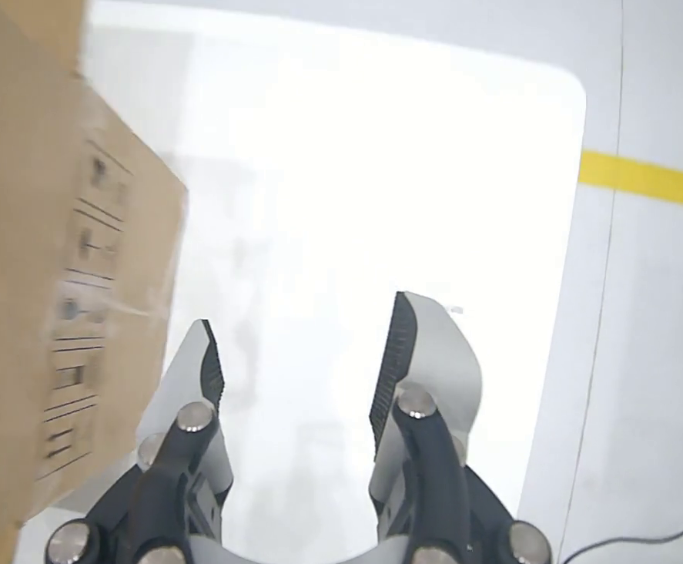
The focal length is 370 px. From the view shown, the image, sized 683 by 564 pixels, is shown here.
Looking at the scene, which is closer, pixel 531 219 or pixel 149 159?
pixel 149 159

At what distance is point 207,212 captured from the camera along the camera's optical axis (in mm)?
344

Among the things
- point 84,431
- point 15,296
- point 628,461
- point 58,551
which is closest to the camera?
point 58,551

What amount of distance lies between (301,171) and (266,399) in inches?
8.38

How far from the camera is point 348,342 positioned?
1.114 ft

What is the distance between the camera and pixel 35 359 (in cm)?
16.9

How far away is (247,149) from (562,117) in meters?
0.302

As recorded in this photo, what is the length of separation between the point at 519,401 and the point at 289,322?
0.222 metres

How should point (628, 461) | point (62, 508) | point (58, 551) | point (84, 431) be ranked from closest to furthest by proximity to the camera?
point (58, 551)
point (84, 431)
point (62, 508)
point (628, 461)

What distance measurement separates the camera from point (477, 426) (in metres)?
0.338

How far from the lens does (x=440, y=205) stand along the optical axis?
353mm

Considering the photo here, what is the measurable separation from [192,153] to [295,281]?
156mm

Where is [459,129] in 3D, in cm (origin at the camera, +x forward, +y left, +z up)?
(36.0, -10.9, 13.9)

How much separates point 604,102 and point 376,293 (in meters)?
1.143

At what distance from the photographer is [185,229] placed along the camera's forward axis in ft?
1.120

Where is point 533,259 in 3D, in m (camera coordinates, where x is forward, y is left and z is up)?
(0.353, -0.176, 0.018)

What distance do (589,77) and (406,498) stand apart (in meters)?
1.372

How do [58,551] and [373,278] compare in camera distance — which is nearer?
[58,551]

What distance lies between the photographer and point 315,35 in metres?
0.362

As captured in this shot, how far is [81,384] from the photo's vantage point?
21.0cm

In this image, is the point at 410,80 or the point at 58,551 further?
the point at 410,80

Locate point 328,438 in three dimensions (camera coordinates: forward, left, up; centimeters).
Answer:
(33.1, 1.3, -14.6)

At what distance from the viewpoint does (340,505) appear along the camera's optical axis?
326mm
